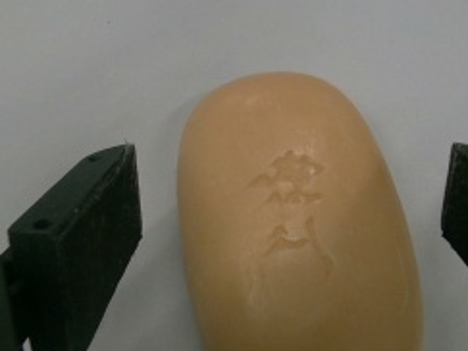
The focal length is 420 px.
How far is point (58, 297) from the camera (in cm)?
6.6
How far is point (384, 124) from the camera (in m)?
0.138
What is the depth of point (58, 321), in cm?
6.7
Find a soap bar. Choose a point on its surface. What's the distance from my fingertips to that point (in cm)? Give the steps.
Where the fingertips would meet: pixel (284, 172), depth ~ 11.4 cm
Soap bar: pixel (301, 261), depth ~ 9.5 cm
Forward = object depth - fingertip depth = 9.5 - 11.4 = -1.9 cm
Right of the fingertips ~ 0.2 cm
Down from the fingertips ~ 1.9 cm
Total distance = sqrt(forward**2 + right**2 + down**2) = sqrt((-1.9)**2 + 0.2**2 + 1.9**2) = 2.7 cm
